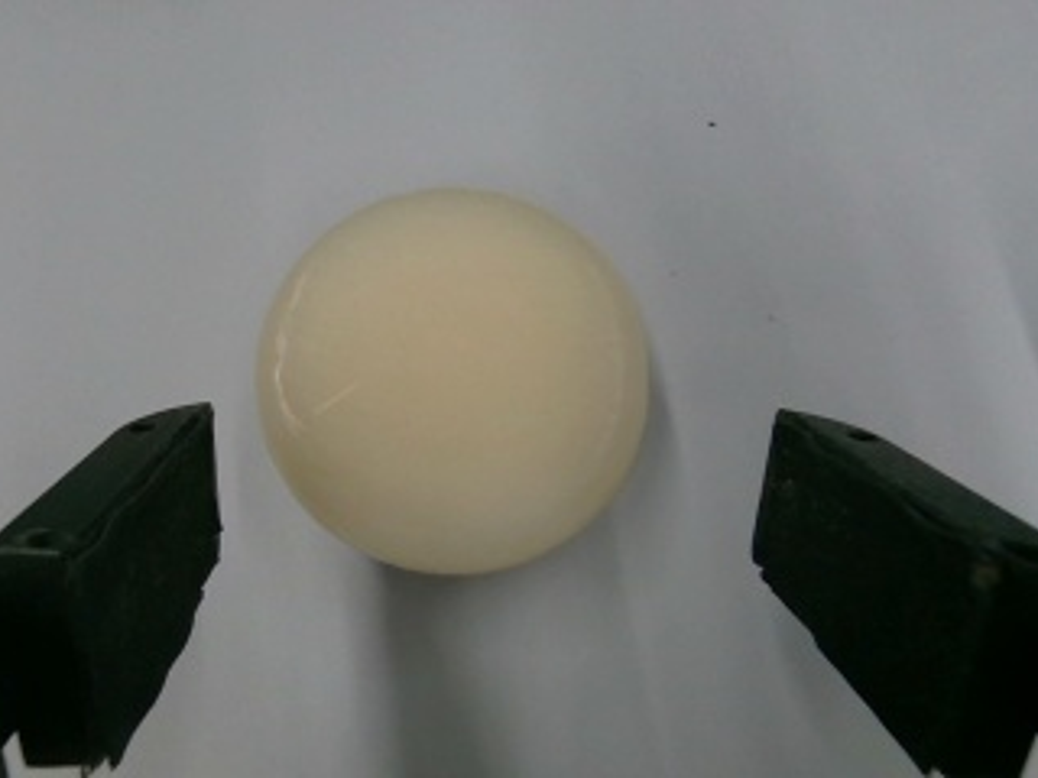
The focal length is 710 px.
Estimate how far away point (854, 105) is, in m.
0.155
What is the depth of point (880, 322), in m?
0.144
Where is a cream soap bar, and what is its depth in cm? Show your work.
Location: (455, 377)
Opposite edges: (257, 380), (647, 380)
Span in pixels = 647 - 257 = 390 px
Actual span ≈ 6.2 cm
Depth = focal length * actual span / span in pixels = 710 * 6.2 / 390 = 11.3 cm
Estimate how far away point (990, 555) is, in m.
0.061
